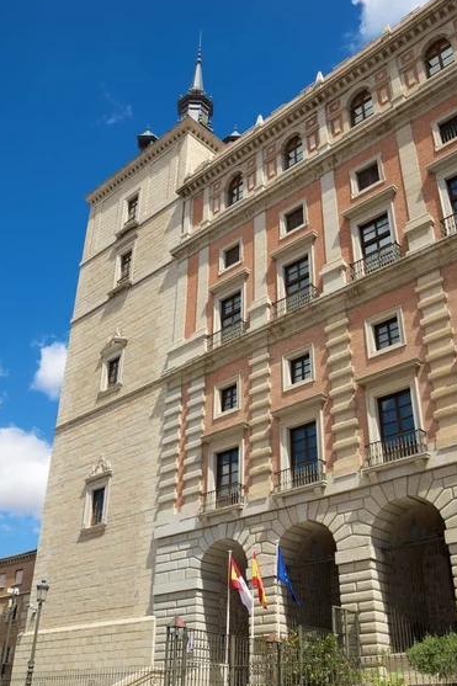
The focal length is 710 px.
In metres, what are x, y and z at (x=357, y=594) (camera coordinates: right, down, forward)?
(3.68, 7.15, 20.11)

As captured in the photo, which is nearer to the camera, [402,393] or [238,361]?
[402,393]

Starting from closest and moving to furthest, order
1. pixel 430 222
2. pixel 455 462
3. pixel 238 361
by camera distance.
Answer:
pixel 455 462, pixel 430 222, pixel 238 361

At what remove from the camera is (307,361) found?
82.2 feet

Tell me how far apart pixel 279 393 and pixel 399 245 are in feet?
21.4

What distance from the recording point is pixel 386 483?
20.5 m

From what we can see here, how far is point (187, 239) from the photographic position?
109ft

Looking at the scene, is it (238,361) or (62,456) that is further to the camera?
(62,456)

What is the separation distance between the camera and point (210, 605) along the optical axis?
81.1 feet

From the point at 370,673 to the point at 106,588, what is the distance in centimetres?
1278

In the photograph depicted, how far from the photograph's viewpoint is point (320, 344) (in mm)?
24637

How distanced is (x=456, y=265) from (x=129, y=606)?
55.8 ft

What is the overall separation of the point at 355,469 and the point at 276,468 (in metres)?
3.26

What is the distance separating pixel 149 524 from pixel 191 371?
6.31 m

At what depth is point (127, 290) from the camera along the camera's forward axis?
3603cm

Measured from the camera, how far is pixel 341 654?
18.6 m

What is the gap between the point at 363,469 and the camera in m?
21.1

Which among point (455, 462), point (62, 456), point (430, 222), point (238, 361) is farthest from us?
point (62, 456)

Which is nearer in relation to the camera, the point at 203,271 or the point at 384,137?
the point at 384,137

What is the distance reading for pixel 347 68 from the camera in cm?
2898

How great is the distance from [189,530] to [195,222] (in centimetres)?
1508

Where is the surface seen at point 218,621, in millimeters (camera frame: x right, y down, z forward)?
(-348, 9816, 24856)

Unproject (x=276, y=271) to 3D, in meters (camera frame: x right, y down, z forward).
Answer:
(1.89, -2.81, 27.96)
